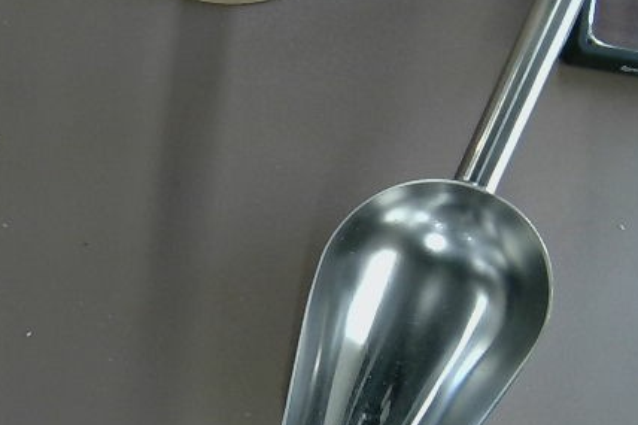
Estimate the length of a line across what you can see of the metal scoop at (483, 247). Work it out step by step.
Real size ≈ 7.9 cm
Edge pixels: (393, 187), (551, 292)
Apparent size = sqrt((551 - 393)^2 + (292 - 187)^2) = 190 px
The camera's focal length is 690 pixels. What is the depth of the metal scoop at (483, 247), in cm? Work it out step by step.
Distance from the camera = focal length * real size / apparent size = 690 * 7.9 / 190 = 28.7 cm
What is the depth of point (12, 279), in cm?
32.7
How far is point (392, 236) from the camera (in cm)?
29.7
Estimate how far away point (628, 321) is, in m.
0.331
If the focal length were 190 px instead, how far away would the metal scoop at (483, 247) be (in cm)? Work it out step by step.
Distance from the camera = focal length * real size / apparent size = 190 * 7.9 / 190 = 7.9 cm
